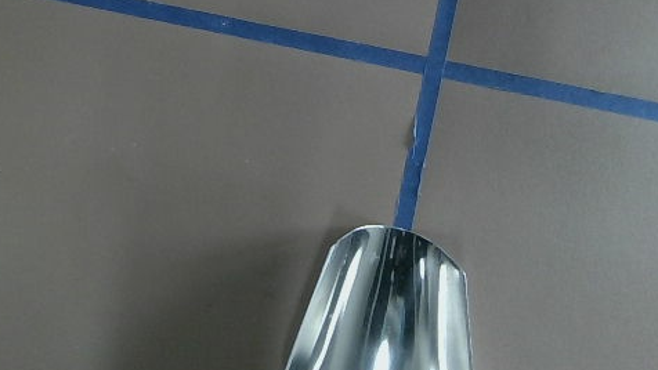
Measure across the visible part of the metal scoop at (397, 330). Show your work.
Physical size: about 8.5 cm
Opposite edges: (299, 330), (467, 330)
Size in pixels = 467 - 299 = 168 px
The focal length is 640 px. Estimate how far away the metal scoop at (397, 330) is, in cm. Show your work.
Distance from the camera = focal length * physical size / size in pixels = 640 * 8.5 / 168 = 32.4 cm
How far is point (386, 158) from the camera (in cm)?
34.5
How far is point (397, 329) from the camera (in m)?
0.318
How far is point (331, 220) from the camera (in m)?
0.343
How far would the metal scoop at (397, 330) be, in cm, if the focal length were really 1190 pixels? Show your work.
Distance from the camera = focal length * physical size / size in pixels = 1190 * 8.5 / 168 = 60.2 cm
